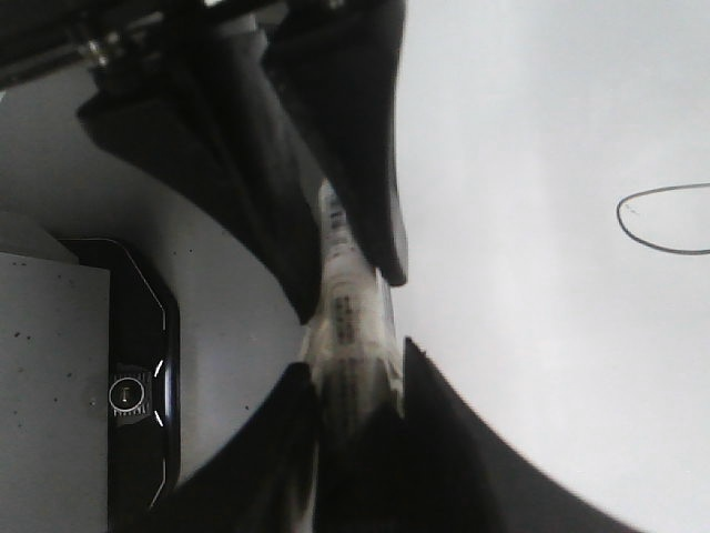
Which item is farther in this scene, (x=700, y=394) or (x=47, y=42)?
(x=700, y=394)

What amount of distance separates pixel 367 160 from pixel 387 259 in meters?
0.034

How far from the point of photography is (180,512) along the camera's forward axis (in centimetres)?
6.5

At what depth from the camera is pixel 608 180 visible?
0.326 meters

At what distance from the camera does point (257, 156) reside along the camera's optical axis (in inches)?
4.65

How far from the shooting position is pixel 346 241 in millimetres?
143

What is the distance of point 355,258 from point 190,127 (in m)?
0.051

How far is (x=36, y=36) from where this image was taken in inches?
3.83

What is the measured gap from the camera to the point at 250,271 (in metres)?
1.081

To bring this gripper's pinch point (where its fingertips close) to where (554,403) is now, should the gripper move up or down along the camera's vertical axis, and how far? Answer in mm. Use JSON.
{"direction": "down", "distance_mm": 58}

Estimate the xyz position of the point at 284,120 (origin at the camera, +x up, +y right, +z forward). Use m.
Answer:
(0.031, -0.016, 0.127)

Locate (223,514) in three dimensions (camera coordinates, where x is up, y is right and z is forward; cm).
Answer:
(-3.0, -1.5, 6.4)

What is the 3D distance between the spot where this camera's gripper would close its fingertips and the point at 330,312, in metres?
0.023

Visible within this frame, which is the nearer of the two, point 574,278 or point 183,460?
point 574,278

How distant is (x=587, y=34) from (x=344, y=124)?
0.303 m

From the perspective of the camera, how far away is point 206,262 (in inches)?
41.93

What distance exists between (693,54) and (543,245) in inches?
5.22

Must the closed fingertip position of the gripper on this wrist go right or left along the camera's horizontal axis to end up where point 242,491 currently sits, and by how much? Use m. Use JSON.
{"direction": "left", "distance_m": 0.017}

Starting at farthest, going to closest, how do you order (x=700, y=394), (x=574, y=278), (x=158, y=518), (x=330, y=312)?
(x=574, y=278) → (x=700, y=394) → (x=330, y=312) → (x=158, y=518)

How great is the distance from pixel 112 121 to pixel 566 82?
12.25 inches

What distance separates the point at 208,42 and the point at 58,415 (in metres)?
0.689

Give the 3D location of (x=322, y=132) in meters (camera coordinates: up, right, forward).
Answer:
(0.024, -0.006, 0.110)

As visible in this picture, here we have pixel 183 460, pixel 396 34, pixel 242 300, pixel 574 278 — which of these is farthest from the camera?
pixel 242 300

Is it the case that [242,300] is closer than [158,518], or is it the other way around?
[158,518]

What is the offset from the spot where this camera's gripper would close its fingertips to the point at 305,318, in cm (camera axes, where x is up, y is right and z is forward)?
(1.4, -1.6, 3.7)

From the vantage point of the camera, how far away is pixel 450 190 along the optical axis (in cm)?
39.8

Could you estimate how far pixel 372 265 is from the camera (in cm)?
14.1
